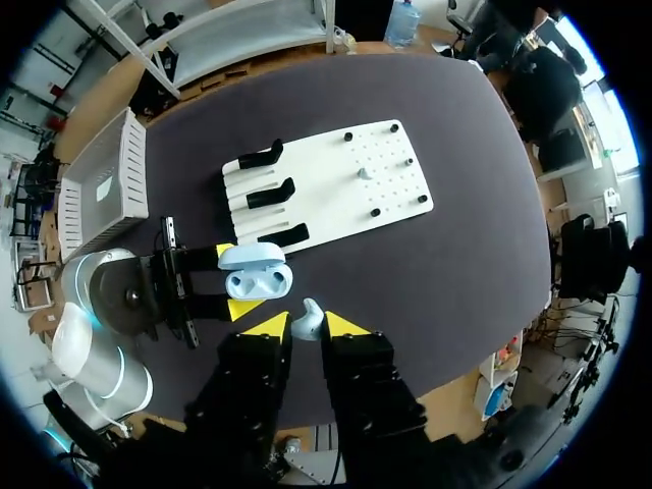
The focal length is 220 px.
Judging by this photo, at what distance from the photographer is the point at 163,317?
0.166 m

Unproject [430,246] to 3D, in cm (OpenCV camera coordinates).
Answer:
(18.0, 1.3, 29.7)

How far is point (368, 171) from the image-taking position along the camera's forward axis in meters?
0.263

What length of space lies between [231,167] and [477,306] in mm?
478

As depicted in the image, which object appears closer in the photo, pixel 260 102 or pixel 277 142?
pixel 277 142

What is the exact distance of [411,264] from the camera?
297 millimetres

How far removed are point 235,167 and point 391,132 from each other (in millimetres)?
250

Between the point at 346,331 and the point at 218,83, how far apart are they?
1634 mm

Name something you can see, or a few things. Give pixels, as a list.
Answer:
- pale earbud (309, 319)

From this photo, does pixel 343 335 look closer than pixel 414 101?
Yes

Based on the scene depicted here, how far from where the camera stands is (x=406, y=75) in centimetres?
30.9

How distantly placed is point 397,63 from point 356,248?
392 millimetres

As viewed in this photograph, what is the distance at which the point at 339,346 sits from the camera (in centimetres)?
7.9

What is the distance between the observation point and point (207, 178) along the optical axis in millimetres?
312

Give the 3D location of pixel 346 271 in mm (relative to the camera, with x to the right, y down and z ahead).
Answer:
(47, 48, 300)

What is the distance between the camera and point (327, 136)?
30.1cm

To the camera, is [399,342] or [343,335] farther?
[399,342]

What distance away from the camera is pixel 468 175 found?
297mm
